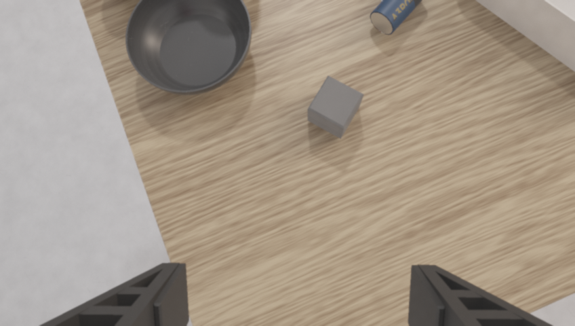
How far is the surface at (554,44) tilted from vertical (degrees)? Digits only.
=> 0
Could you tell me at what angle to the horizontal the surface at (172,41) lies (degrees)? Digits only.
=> 0
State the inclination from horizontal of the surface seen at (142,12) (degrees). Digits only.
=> 77
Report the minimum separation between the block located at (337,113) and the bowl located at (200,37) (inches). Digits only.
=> 2.6
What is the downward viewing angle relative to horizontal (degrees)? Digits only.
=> 78
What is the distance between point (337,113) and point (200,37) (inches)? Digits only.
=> 5.9
